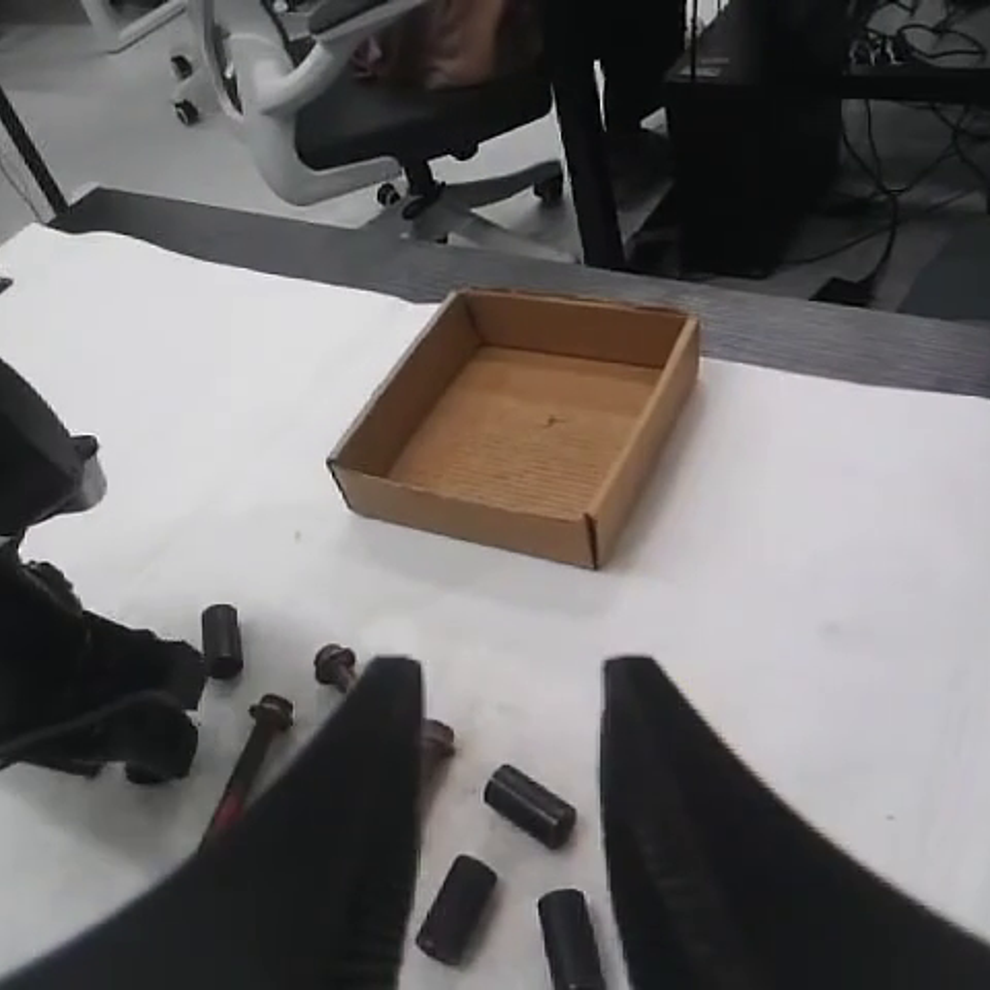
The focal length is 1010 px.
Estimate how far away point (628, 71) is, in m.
1.86
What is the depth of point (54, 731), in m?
0.38
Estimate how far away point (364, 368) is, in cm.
64.6
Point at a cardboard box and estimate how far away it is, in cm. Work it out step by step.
Location: (514, 434)
Edges: (385, 382), (660, 446)
Apparent span = √((660 − 385)² + (446 − 382)²) = 282 px
Physical span ≈ 16.0 cm
Distance = focal length × physical span ÷ apparent span = 1010 × 16.0 ÷ 282 = 57.3 cm
